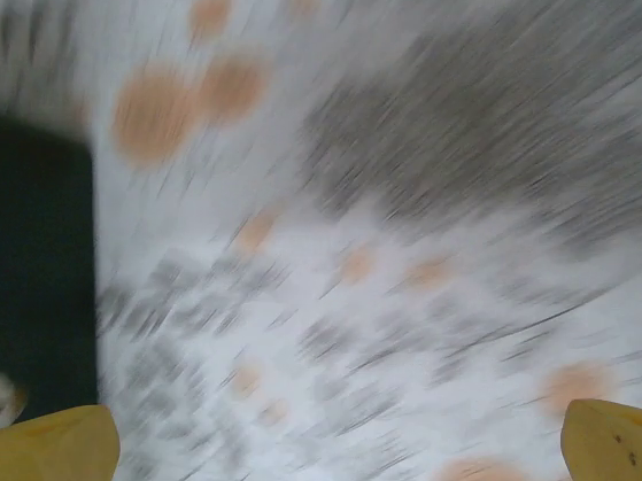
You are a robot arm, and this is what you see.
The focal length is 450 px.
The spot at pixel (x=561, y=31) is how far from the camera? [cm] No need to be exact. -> 17 cm, roughly.
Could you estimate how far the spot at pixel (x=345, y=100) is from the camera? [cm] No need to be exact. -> About 19 cm from the camera.
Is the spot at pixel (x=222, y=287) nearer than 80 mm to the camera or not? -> Nope.
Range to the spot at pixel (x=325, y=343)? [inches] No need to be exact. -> Depth: 7 in.
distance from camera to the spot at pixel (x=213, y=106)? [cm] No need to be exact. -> Around 21 cm.
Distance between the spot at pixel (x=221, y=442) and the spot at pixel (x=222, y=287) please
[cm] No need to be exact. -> ~7 cm
